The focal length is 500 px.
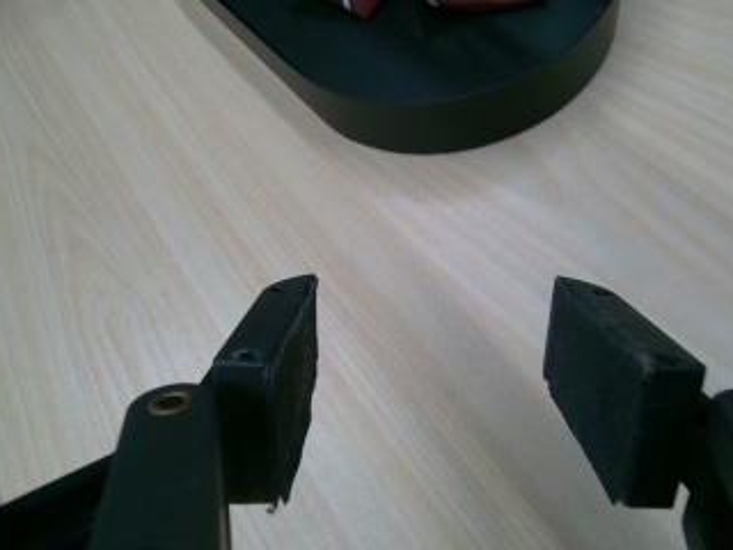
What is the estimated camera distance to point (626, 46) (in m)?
0.206

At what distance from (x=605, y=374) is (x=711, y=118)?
6.21 inches

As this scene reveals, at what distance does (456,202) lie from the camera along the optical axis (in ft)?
0.641

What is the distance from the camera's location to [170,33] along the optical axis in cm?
30.0

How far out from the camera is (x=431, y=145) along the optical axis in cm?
20.2

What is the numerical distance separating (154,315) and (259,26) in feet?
0.560

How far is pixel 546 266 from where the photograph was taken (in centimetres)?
17.4

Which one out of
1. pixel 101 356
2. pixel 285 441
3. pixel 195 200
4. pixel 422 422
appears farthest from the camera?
pixel 195 200

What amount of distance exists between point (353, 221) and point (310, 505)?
10.7 centimetres

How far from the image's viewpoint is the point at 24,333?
0.744 ft

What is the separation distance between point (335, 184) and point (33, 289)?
0.496ft

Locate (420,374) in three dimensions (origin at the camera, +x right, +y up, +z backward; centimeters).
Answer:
(1.9, -3.4, -16.9)

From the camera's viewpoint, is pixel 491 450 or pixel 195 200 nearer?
pixel 491 450

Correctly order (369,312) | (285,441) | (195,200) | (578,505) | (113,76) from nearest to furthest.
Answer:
(285,441) < (578,505) < (369,312) < (195,200) < (113,76)

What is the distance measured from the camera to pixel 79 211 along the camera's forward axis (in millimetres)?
252

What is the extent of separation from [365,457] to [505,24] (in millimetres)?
199

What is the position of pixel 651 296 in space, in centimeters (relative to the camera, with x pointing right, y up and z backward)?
(9.4, -0.7, -16.0)

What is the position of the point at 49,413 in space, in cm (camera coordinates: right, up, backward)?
(-12.8, -5.6, -20.4)

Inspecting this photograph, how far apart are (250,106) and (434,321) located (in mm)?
151

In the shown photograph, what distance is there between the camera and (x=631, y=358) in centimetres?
7.1

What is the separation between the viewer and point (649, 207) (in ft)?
0.568

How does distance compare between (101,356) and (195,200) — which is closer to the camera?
(101,356)

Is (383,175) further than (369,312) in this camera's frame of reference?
Yes
